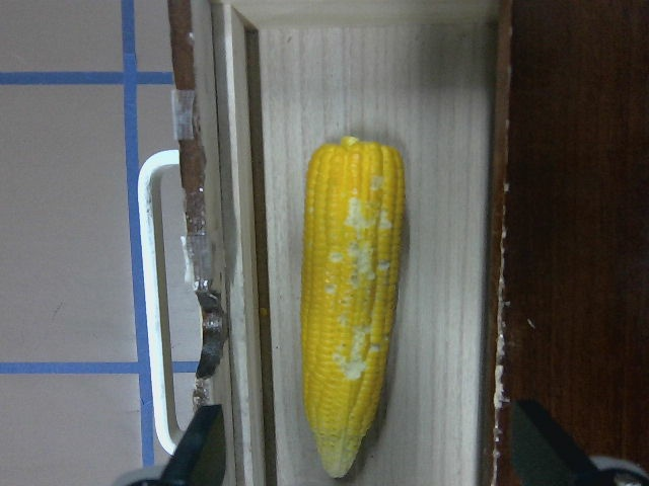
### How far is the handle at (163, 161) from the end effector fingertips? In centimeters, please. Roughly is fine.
16 cm from the fingertips.

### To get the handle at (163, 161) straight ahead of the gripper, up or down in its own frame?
The gripper should go up.

